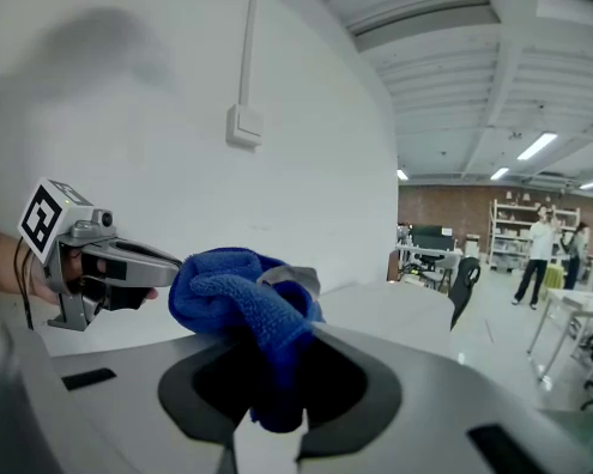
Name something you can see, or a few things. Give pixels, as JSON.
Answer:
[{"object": "cloth", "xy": [244, 297]}]

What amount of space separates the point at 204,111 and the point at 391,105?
2.227m

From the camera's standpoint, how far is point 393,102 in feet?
6.005

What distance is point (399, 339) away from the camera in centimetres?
46.9

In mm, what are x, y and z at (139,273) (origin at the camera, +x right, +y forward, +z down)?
(-152, 139, 36)

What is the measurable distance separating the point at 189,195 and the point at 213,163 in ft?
0.315

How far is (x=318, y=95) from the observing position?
65.3cm

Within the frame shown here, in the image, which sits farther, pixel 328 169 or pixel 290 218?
pixel 328 169

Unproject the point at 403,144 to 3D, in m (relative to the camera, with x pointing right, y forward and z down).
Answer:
(2.038, 2.968, -1.742)

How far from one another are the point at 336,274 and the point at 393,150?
5.247 feet

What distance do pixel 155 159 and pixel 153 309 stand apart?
0.311m

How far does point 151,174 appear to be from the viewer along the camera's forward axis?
28.0cm

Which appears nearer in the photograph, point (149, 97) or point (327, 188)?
point (149, 97)

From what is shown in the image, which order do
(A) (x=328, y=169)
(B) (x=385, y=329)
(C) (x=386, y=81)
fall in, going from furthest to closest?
(C) (x=386, y=81) → (A) (x=328, y=169) → (B) (x=385, y=329)

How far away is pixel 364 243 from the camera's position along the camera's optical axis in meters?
1.157

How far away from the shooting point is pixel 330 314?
624mm

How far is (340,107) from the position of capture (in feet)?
2.630

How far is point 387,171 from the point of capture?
1.504 meters
